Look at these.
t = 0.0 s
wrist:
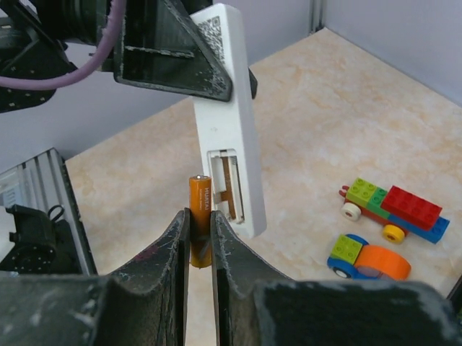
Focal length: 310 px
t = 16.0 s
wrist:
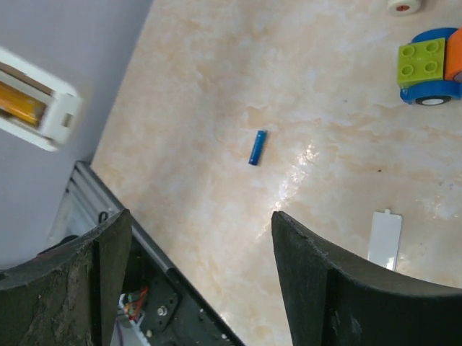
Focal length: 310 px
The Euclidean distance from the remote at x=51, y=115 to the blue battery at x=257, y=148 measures 0.28 meters.
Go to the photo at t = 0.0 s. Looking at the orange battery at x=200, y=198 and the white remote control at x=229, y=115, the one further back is the white remote control.
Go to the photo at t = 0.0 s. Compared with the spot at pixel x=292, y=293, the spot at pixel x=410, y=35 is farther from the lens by 0.60 meters.
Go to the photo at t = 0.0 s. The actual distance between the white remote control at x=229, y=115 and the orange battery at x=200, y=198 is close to 0.07 meters.
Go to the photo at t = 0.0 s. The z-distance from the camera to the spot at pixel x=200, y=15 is 0.19 meters.
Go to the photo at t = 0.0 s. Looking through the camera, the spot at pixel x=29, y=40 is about 0.24 meters away.
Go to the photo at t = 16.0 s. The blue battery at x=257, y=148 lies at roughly 0.38 meters from the camera.
